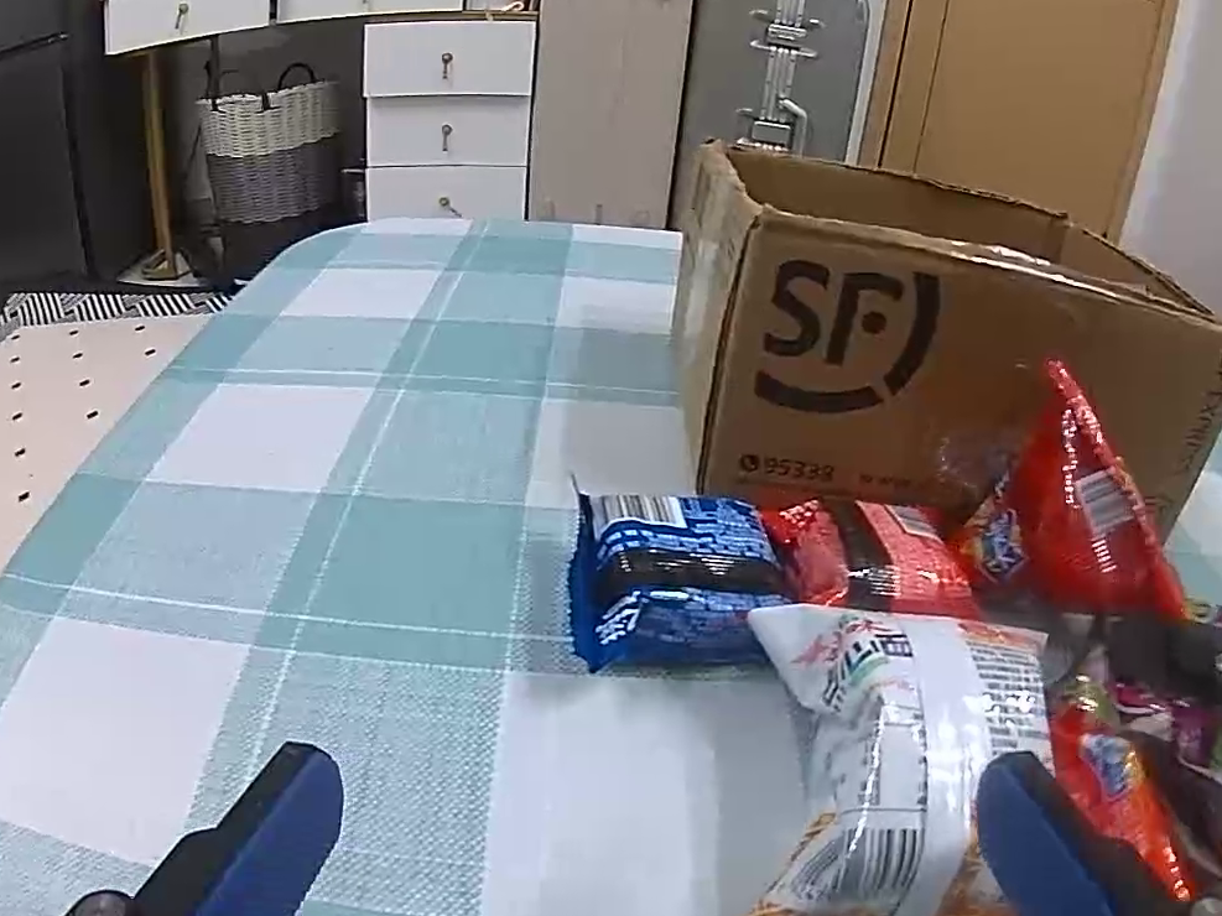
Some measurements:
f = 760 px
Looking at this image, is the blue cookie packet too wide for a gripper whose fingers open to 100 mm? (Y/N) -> N.
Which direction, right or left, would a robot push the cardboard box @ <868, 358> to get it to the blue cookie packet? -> Left.
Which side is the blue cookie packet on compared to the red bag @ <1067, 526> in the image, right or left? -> Left.
